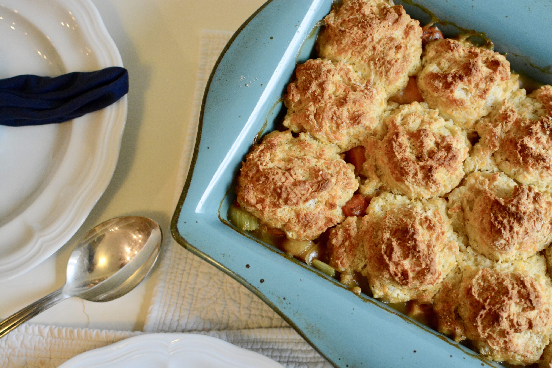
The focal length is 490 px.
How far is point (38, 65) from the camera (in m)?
0.40
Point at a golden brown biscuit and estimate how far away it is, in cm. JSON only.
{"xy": [295, 184], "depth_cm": 31.6}
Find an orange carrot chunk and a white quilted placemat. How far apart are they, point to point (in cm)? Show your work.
Orange carrot chunk: pixel (408, 94), depth ≈ 34.6 cm
White quilted placemat: pixel (190, 273), depth ≈ 37.9 cm
Difference across the image ≈ 20.8 cm
Depth difference = 37.9 - 34.6 = 3.3 cm
Distance = sqrt(difference across the image^2 + depth difference^2) = sqrt(20.8^2 + 3.3^2) = 21.1 cm
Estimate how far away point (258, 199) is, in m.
0.32
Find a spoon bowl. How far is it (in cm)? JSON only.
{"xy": [112, 258], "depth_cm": 37.9}
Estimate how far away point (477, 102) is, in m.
0.33
